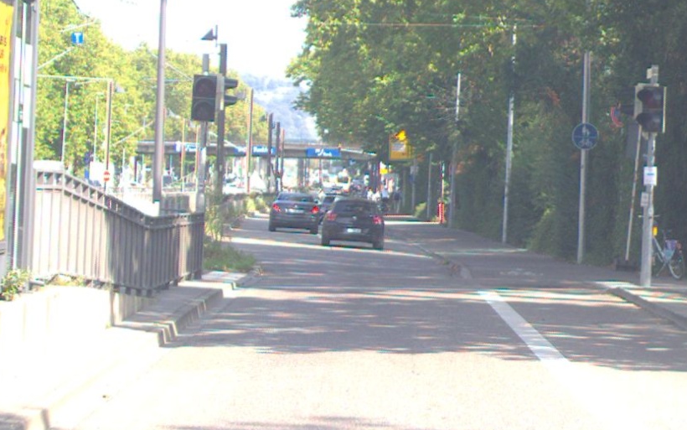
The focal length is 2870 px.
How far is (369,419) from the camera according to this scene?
1788 cm

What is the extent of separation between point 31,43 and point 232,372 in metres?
3.20

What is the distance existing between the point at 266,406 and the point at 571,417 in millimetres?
2002

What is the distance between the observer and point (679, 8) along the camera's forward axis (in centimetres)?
4880

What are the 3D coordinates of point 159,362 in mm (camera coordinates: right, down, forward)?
(-1459, 1166, 22834)

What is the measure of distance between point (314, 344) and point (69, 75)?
4.62 m

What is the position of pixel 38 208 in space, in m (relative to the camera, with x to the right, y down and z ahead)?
(-2.22, -0.05, 21.00)

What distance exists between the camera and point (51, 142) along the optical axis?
2189 cm

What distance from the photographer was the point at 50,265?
2071 centimetres

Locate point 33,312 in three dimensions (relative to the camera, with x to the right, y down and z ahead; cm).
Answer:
(-212, 66, 1968)

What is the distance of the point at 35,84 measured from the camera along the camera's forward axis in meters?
20.5

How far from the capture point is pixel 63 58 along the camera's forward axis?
22002 mm

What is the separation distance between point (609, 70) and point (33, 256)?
48.0 m

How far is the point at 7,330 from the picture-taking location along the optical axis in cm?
1856

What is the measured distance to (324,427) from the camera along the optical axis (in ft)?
56.3

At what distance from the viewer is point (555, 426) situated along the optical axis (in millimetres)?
17628

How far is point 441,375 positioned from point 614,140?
43.5 meters
